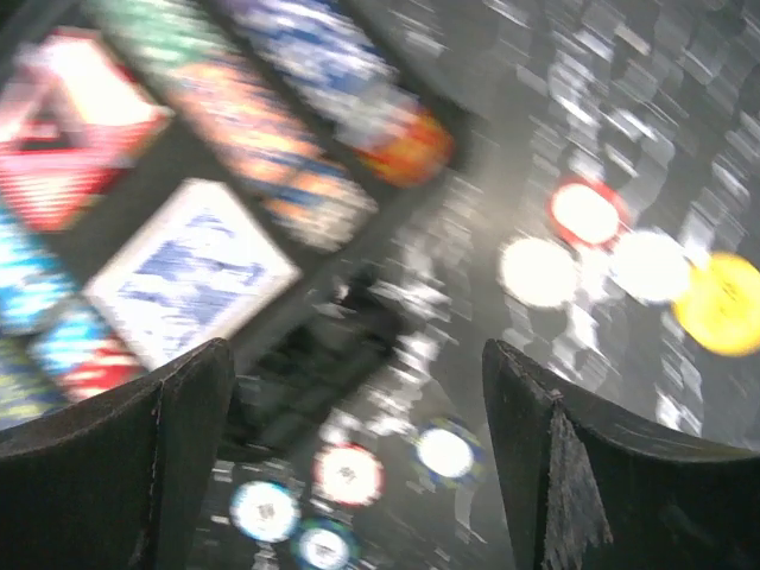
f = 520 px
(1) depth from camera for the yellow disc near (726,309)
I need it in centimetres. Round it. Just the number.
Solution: 29
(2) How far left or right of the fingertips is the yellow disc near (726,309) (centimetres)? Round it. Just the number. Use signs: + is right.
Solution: +21
